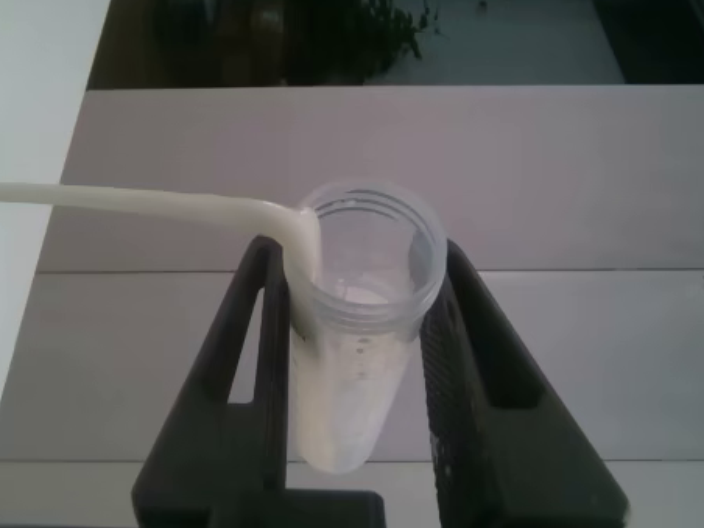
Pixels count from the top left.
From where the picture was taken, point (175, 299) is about 41.8 inches away.
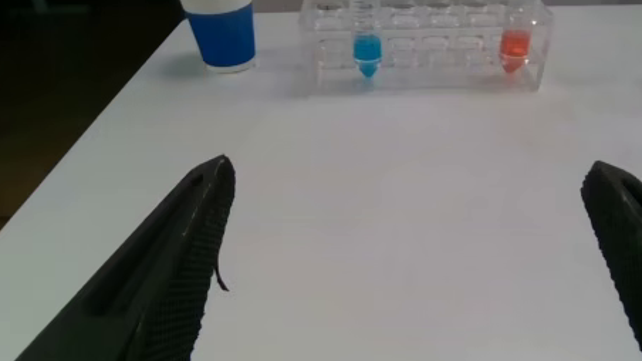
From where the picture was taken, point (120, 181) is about 15.2 inches away.
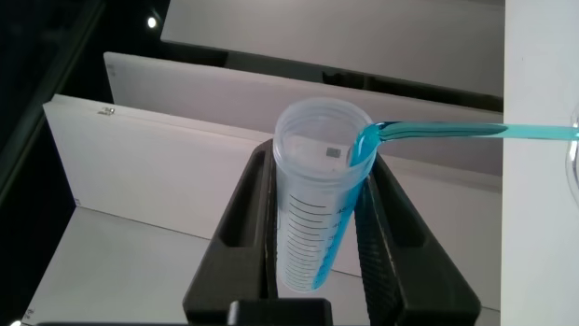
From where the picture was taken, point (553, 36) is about 10.9 inches away.
